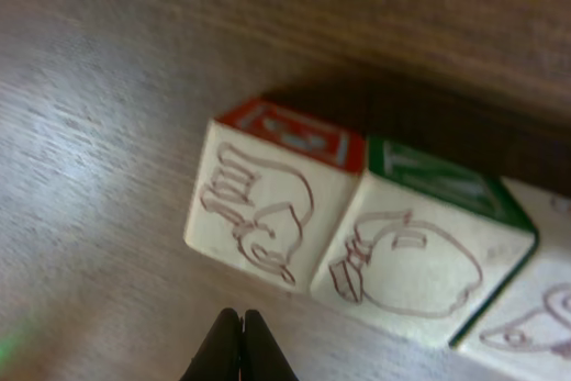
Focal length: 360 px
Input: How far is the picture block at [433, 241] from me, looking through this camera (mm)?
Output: 62 mm
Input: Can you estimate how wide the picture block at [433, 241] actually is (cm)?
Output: 2.9 cm
